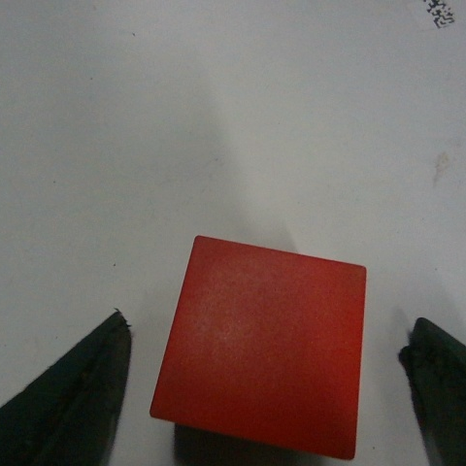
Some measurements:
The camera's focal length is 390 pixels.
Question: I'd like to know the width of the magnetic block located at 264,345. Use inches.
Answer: 1.5 inches

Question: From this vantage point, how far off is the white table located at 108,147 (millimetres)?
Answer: 138 millimetres

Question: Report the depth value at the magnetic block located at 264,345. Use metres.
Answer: 0.079 metres

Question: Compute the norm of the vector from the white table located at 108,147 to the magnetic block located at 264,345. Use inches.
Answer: 3.7 inches

